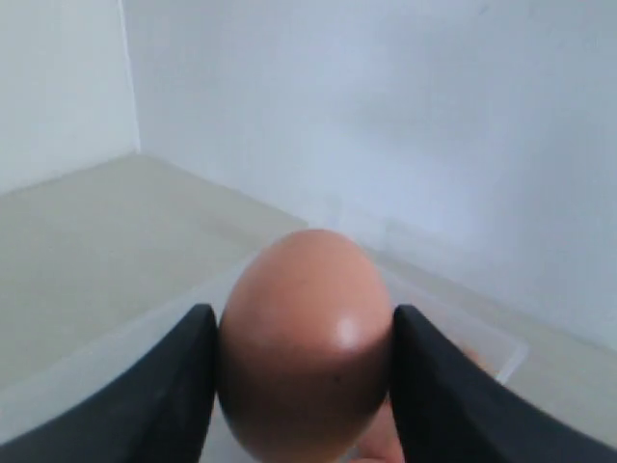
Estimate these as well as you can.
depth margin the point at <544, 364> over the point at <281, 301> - 14 inches.
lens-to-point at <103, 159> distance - 32 inches.
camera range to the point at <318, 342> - 4 inches.
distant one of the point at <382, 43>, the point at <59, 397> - The point at <382, 43>.
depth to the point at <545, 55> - 16 inches.
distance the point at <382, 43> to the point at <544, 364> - 14 inches.
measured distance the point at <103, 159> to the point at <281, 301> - 32 inches.
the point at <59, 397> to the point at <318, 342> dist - 15 inches.
